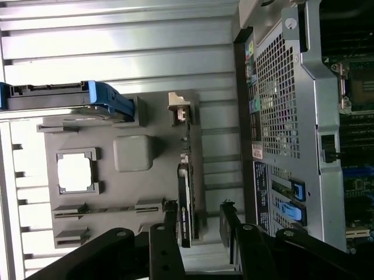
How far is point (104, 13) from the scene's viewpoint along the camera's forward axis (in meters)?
0.325

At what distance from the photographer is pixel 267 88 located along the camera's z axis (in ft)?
0.804

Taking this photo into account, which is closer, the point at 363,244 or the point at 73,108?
the point at 73,108

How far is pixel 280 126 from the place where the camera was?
222mm

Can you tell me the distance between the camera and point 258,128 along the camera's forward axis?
0.929 ft

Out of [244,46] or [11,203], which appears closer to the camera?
[244,46]

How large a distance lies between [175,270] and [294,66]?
176 mm

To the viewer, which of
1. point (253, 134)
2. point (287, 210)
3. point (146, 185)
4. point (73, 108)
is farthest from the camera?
point (146, 185)

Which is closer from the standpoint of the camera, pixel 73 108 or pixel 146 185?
pixel 73 108

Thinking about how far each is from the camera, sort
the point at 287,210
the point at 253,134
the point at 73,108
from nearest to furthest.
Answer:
the point at 73,108
the point at 287,210
the point at 253,134

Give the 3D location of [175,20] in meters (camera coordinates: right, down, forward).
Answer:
(-0.015, -0.174, 0.324)

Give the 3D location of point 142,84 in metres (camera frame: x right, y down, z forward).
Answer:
(-0.063, -0.084, 0.327)

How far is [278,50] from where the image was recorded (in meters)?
0.212

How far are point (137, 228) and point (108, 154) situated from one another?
11.1 centimetres

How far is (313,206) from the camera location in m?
0.172

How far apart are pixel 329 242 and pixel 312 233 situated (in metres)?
0.015

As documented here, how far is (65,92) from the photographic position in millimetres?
172

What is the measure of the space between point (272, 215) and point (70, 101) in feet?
0.904

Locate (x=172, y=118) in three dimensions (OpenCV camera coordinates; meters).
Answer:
(-0.019, -0.032, 0.304)

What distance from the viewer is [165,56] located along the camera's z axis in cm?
32.6

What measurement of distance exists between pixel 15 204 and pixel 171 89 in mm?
283

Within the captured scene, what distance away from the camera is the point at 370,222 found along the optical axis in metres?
0.317

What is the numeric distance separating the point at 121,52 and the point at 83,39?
5.8cm
